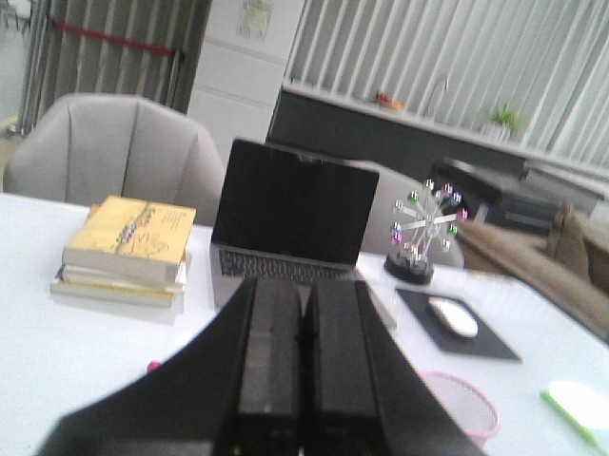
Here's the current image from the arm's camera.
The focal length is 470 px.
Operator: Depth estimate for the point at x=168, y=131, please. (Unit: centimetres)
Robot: Somewhere near 116.4 cm.
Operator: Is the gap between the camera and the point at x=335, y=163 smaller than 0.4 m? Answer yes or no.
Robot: no
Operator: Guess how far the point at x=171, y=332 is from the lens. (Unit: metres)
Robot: About 0.602 m.
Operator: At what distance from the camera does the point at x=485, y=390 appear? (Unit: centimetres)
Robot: Roughly 69.1 cm.
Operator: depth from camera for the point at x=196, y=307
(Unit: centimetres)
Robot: The depth is 67.2 cm.
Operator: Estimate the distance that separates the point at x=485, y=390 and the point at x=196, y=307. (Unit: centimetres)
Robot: ~44.0 cm
